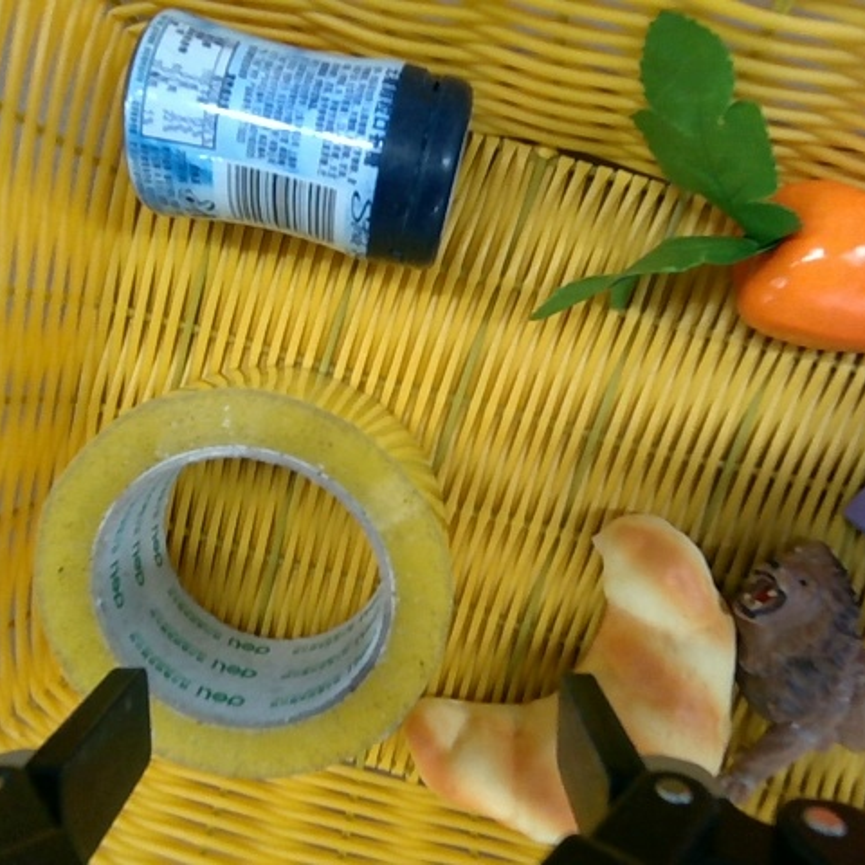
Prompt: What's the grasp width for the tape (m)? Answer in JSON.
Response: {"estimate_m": 0.111}

